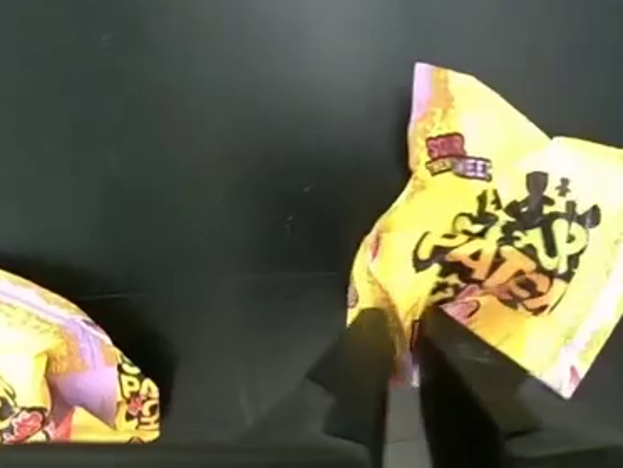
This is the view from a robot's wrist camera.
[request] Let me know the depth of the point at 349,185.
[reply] around 125 mm
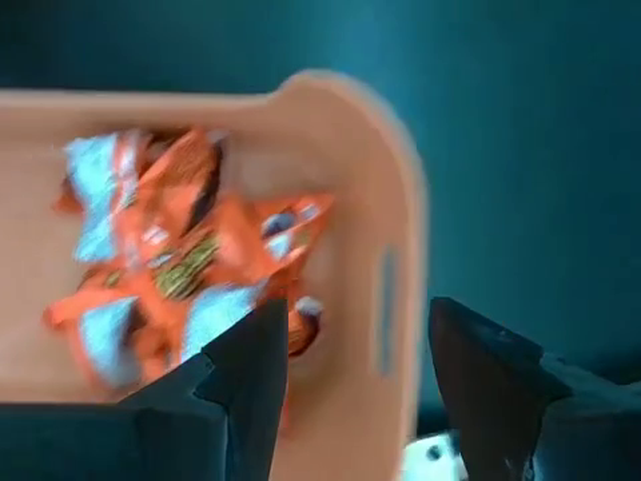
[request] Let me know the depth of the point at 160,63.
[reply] around 250 mm
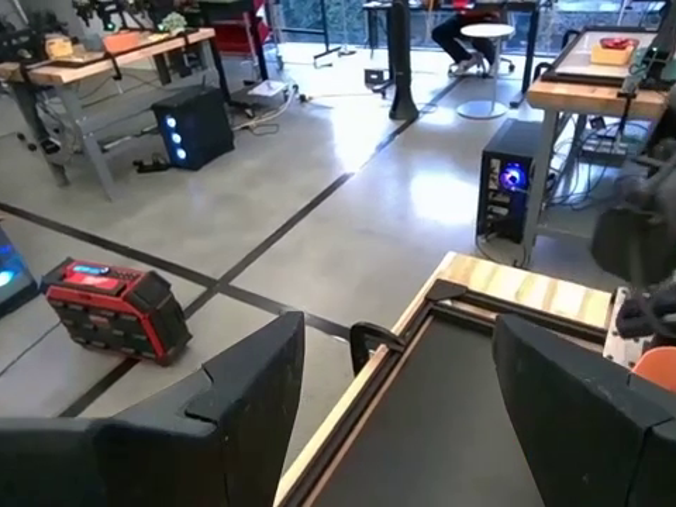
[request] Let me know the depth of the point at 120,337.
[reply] around 1833 mm
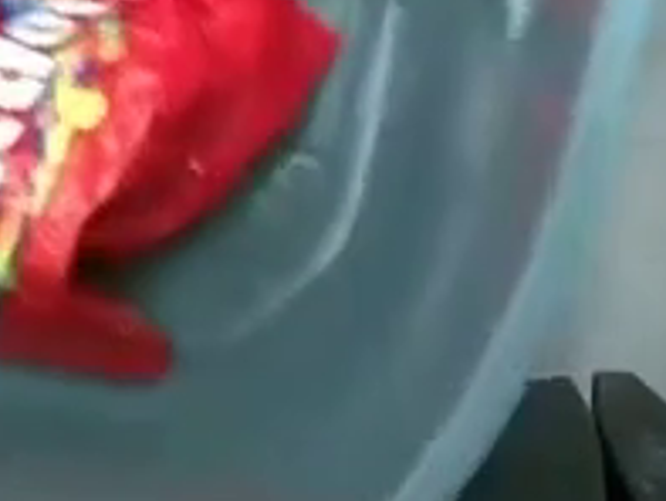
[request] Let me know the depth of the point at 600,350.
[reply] around 178 mm
